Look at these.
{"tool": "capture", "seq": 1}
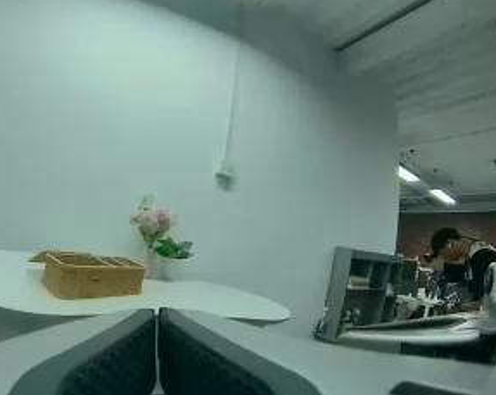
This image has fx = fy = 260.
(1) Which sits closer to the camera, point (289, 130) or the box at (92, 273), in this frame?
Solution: box at (92, 273)
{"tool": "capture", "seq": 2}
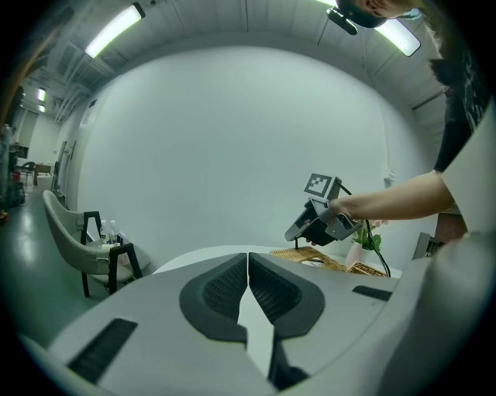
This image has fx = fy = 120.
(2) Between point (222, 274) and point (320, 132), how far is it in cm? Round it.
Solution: 79
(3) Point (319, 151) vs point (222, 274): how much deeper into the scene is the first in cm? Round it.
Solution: 49
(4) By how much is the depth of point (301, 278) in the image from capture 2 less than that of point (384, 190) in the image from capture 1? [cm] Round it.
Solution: 260
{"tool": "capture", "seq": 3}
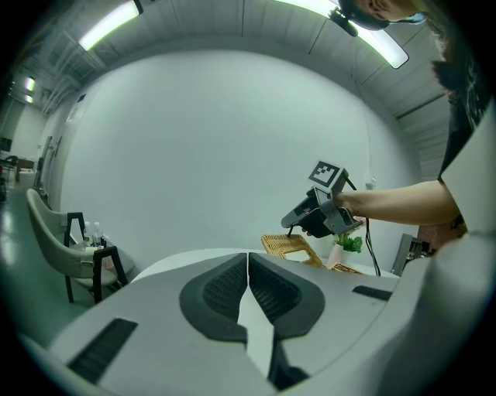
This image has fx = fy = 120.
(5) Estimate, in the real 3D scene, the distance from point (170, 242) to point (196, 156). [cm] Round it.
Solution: 50
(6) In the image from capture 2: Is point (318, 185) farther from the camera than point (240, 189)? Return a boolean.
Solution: False
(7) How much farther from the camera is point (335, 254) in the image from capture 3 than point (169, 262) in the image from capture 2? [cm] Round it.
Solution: 21
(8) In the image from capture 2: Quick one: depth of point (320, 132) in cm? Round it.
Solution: 56
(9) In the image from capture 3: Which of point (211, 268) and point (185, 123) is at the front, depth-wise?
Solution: point (211, 268)
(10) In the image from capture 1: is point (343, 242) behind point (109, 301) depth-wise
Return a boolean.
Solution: True
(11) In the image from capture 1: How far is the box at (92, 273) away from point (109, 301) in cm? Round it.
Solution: 10
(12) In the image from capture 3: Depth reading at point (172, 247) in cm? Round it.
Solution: 56
